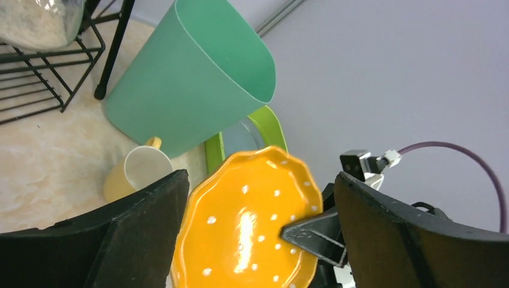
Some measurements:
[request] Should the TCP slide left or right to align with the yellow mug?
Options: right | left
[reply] left
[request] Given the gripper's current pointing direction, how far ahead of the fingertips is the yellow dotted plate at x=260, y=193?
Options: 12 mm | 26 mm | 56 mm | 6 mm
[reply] 56 mm
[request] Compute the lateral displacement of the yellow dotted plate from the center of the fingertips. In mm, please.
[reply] Right by 2 mm
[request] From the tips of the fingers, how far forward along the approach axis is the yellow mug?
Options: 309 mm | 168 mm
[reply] 168 mm
